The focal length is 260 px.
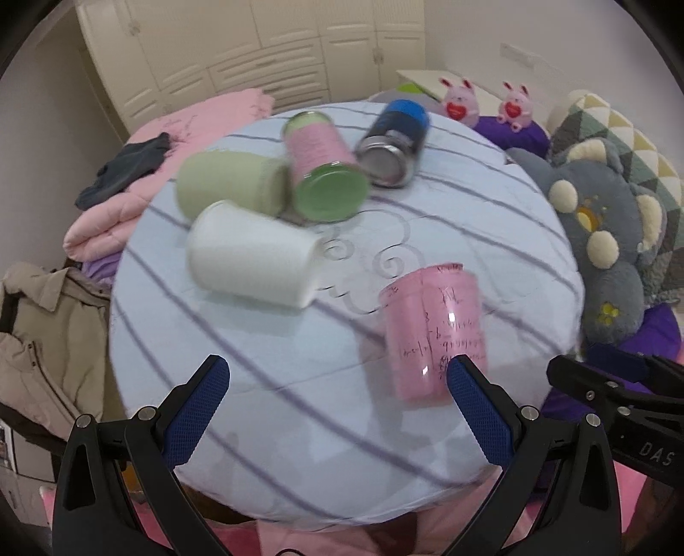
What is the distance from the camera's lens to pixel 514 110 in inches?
20.36

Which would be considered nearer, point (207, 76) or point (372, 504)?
point (372, 504)

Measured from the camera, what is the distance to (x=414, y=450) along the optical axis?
131 millimetres

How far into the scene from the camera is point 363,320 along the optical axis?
0.183 m

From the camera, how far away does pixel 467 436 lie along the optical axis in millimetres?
130

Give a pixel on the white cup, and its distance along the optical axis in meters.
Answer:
[257, 257], 0.159 meters

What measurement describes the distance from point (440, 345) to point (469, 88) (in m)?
0.678

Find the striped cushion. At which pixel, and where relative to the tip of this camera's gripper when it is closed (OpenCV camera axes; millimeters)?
(299,449), offset (-22, 70, 8)

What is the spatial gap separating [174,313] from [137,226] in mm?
195

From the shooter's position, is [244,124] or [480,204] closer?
[480,204]

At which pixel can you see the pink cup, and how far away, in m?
[432, 329], 0.117 m

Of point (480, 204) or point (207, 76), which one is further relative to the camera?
point (207, 76)

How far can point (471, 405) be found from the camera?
0.081 metres

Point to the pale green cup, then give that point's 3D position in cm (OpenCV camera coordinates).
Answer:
[231, 188], at (-9.2, -8.1, 21.0)

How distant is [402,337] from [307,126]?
0.220 meters

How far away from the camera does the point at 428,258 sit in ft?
0.663

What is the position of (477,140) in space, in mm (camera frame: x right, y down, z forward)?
(199, -199, 294)

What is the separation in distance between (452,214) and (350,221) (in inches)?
3.80

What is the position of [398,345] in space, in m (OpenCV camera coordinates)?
(0.031, 0.032, 0.126)

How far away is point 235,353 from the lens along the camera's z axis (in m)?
0.179

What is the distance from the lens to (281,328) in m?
0.186
